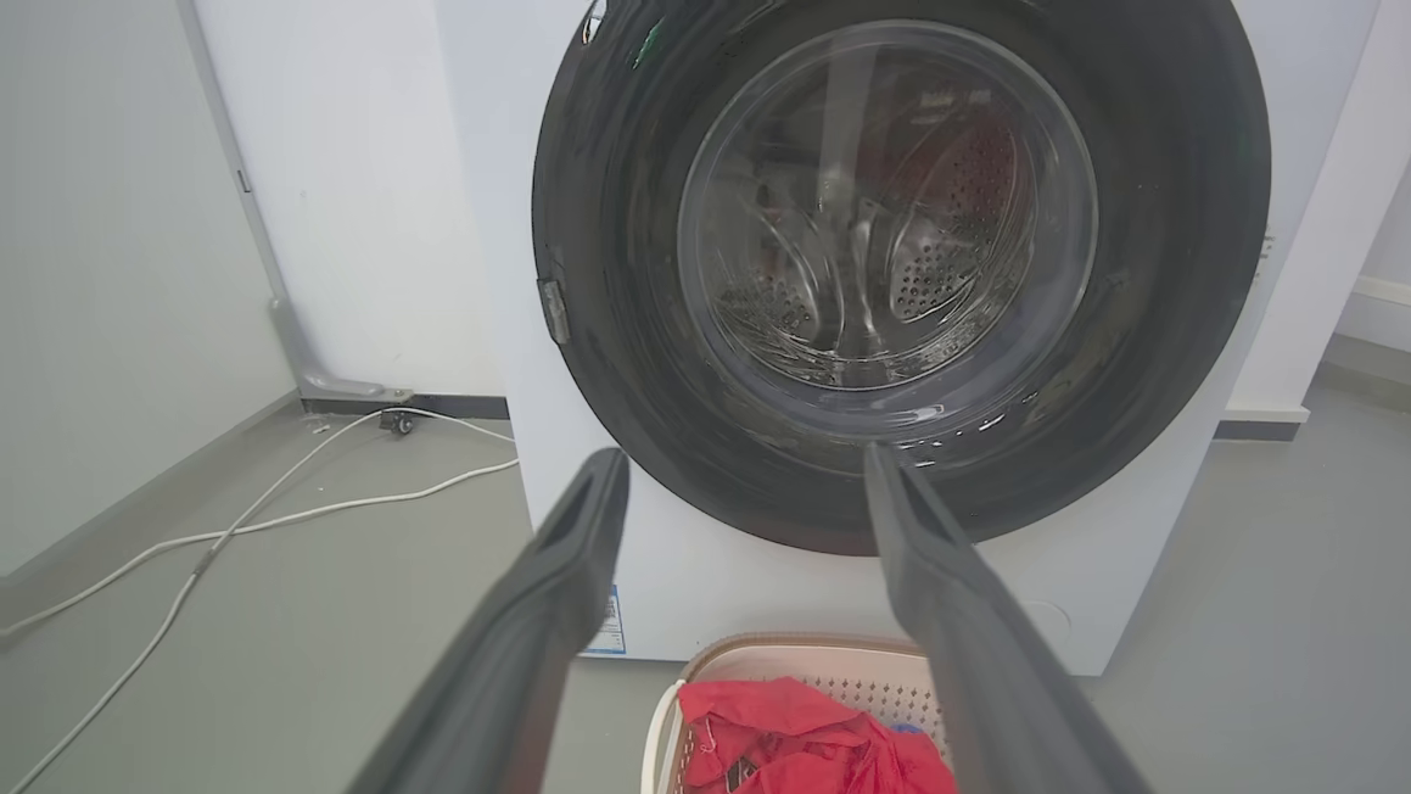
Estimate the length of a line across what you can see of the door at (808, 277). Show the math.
Actual span: about 49.2 cm
Opposite edges: (537, 277), (1253, 277)
Apparent span = 1253 - 537 = 716 px
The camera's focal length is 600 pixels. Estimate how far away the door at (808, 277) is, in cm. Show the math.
Depth = focal length * actual span / apparent span = 600 * 49.2 / 716 = 41.2 cm
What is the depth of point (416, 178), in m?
0.970
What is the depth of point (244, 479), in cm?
100.4
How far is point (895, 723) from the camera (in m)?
0.574
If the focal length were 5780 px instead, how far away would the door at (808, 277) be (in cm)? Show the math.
Depth = focal length * actual span / apparent span = 5780 * 49.2 / 716 = 397.2 cm
